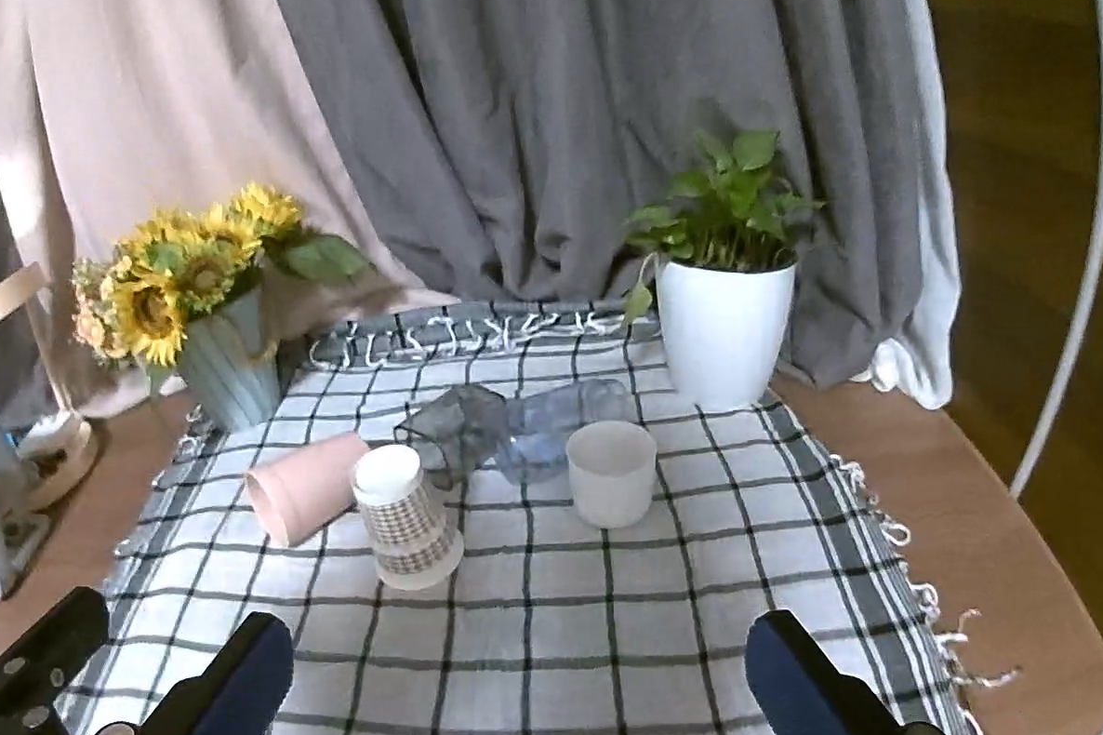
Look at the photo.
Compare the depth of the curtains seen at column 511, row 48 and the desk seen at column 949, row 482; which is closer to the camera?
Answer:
It's the desk.
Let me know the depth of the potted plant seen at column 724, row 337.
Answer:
It's about 0.493 m away.
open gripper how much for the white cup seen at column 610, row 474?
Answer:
It's about 0.065 m across.
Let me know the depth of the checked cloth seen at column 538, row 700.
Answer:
0.333 m.
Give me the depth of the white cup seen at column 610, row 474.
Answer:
Around 0.404 m.
